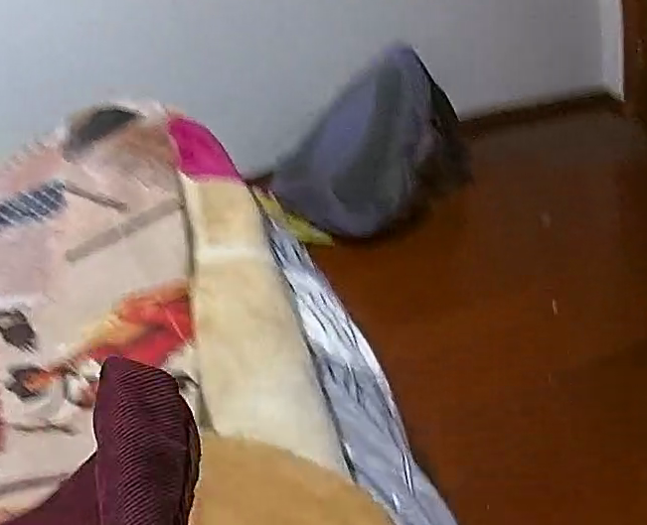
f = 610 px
From the camera, how far is point (83,9)?
Options: 1.235 m | 2.542 m
Answer:
1.235 m
does point (55,402) sit further than 0.7 m away from the lens
Options: Yes | No
Answer:
No
What's the range from the camera to point (292,169)?
Options: 1.439 m | 6.046 m | 2.949 m
Answer:
1.439 m
Compute the depth of point (478,348) in camera coordinates.
Options: 2.121 m | 1.095 m | 4.108 m | 7.960 m
Answer:
1.095 m
Along the viewing direction, how far away is point (45,142)?
Options: 0.704 m | 1.515 m | 3.264 m
Answer:
0.704 m
Kindly provide the distance between point (83,9) and point (45,142).
Options: 0.704 m | 1.079 m
Answer:
0.704 m
Depth to point (379,238), please.
Options: 2.813 m | 1.394 m | 5.677 m
Answer:
1.394 m
So how far away from us is point (340,480) in this picture?
Options: 0.344 m | 0.580 m | 1.649 m | 0.978 m
Answer:
0.344 m
